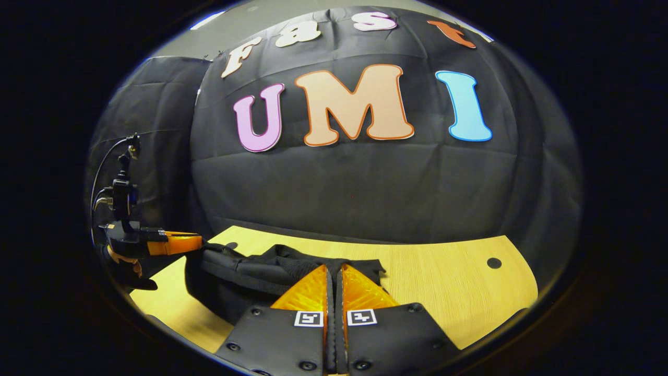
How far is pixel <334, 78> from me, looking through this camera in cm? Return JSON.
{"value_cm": 42.5}

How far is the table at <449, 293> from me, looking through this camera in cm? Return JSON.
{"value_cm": 30.3}

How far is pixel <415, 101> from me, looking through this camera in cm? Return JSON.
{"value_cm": 39.6}

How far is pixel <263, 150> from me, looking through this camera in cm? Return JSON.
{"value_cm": 59.9}

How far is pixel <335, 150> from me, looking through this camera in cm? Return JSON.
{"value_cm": 52.6}

